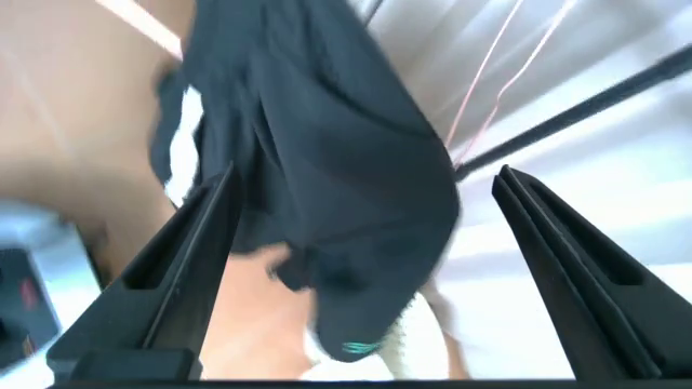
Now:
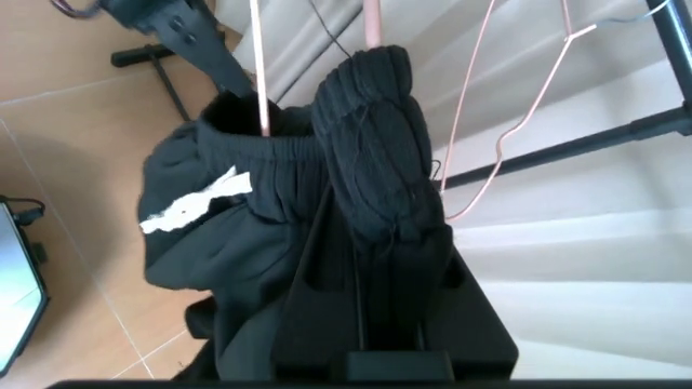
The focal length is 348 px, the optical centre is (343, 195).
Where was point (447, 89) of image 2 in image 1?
[471, 77]
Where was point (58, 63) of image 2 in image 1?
[116, 106]
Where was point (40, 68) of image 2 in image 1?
[102, 113]
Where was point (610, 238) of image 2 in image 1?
[674, 209]
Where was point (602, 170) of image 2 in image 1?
[651, 133]
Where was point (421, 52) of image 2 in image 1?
[439, 44]
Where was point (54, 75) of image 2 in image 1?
[113, 117]
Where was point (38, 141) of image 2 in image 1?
[103, 176]
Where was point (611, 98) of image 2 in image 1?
[648, 54]
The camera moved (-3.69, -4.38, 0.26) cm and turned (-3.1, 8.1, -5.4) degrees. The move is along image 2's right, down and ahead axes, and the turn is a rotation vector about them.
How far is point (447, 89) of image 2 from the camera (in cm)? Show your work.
Same point in image 1: (471, 77)
Lens distortion: small
Without the rotation = (471, 77) rotated by (3.1, -8.1, 5.4) degrees = (430, 71)
Disparity in y = 71 − 89 = -18 px
Pixels from centre = 71 − 195 = -124 px
Depth = (focal length × move down − pixels from centre × move ahead) / disparity = (348 × (-4.38) − (-124) × 0.26) / (-18) = (-1524.24 − (-32.24)) / (-18) = -1492 / (-18) = 82.9 cm
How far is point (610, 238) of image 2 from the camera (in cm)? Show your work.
Same point in image 1: (674, 209)
Lens distortion: small
Without the rotation = (674, 209) rotated by (3.1, -8.1, 5.4) degrees = (589, 215)
Disparity in y = 215 − 238 = -23 px
Pixels from centre = 215 − 195 = 20 px
Depth = (focal length × move down − pixels from centre × move ahead) / disparity = (348 × (-4.38) − 20 × 0.26) / (-23) = (-1524.24 − 5.2) / (-23) = -1529.44 / (-23) = 66.5 cm
